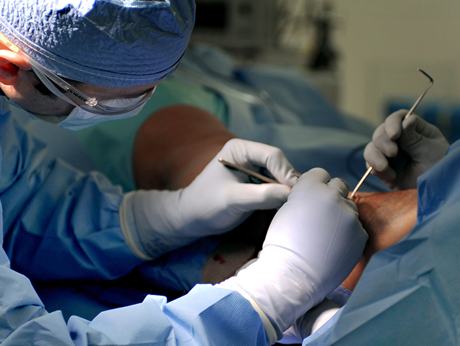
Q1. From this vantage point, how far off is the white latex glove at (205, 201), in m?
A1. The white latex glove at (205, 201) sits about 0.976 m away.

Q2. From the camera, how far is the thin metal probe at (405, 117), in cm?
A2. About 99.2 cm from the camera.

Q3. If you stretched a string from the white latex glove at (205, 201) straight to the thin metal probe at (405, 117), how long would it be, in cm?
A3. roughly 24.7 cm

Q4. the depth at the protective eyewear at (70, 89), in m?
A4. 0.864 m from the camera.

